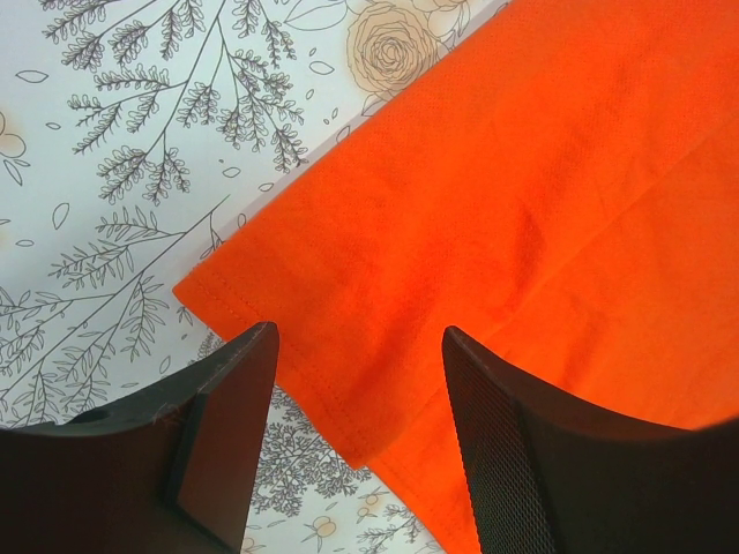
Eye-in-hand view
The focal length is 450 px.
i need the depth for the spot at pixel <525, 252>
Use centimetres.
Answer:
around 21.5 cm
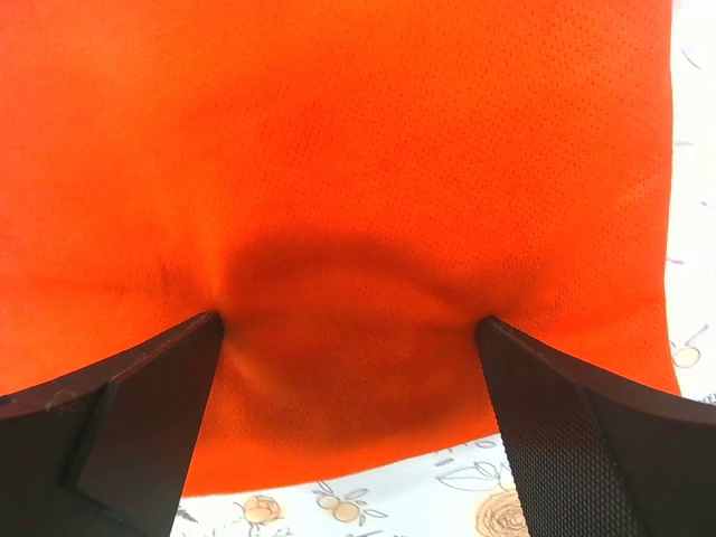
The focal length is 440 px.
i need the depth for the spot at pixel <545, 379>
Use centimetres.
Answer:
around 9.8 cm
